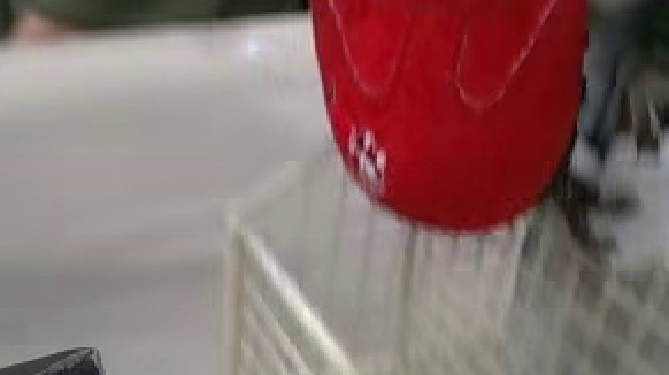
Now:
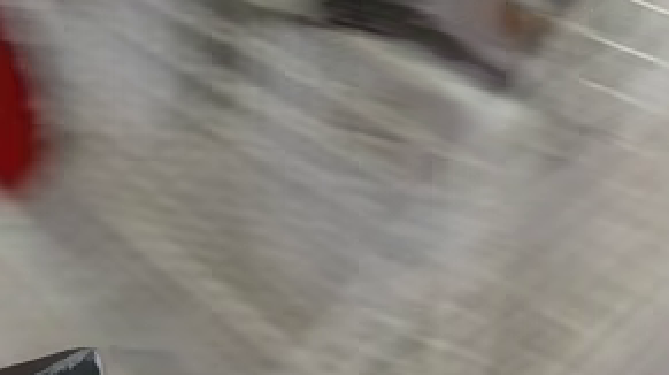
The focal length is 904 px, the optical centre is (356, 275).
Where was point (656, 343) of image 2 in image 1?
out of view
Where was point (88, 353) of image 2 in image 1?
on the gripper
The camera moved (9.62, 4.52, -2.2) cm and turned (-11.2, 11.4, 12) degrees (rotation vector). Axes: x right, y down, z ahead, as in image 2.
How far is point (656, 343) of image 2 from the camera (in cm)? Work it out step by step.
Match in image 1: out of view, so can't triangulate
Estimated depth ~ 28.1 cm
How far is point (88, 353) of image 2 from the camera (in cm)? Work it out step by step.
Match in image 1: it moves with the camera, so can't triangulate
Estimated depth ~ 10.0 cm
